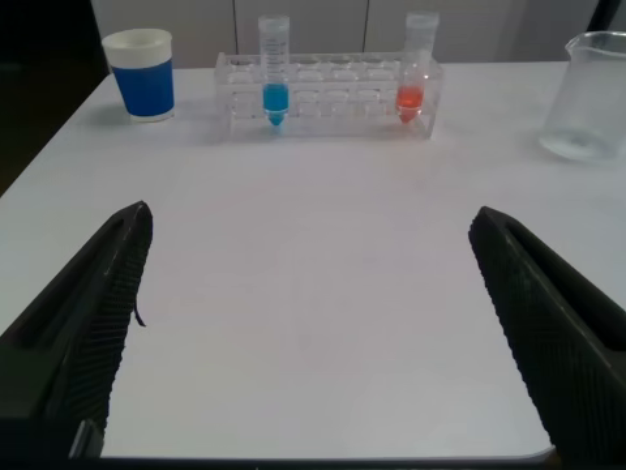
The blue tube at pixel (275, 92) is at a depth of 17.4 inches.
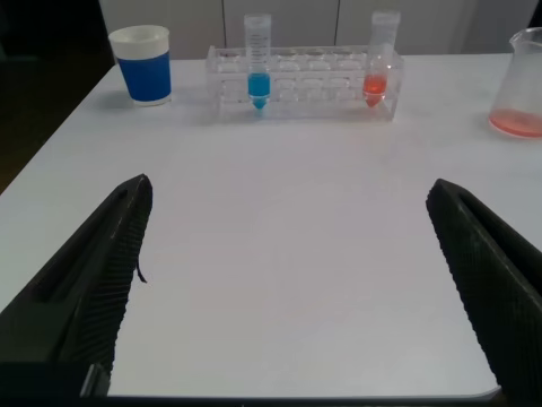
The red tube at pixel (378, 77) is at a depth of 17.7 inches.
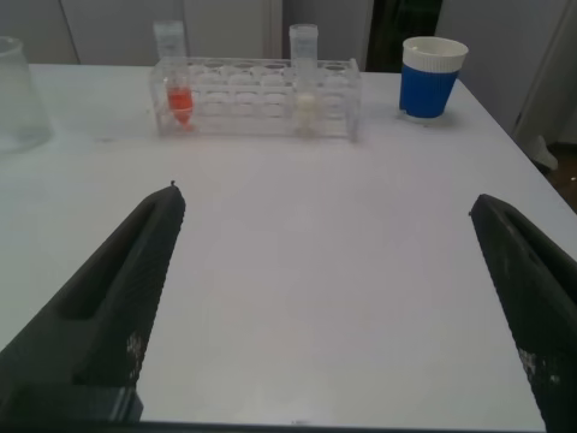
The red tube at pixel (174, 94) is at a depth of 17.9 inches.
